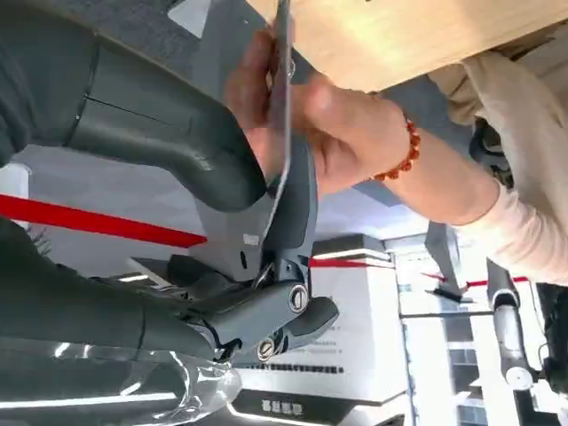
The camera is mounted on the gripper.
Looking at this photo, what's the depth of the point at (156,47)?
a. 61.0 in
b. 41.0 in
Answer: a.
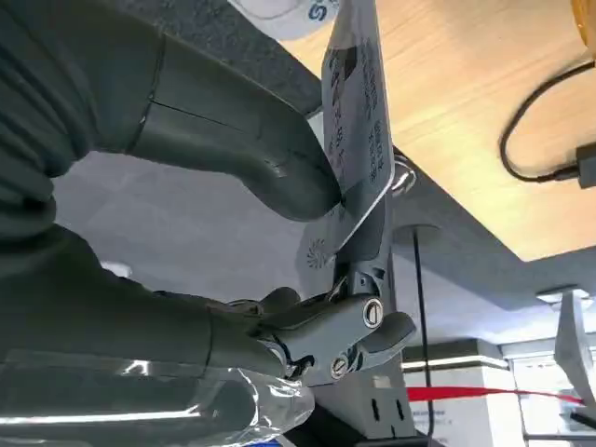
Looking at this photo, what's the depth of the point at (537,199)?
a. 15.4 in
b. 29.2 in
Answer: a.
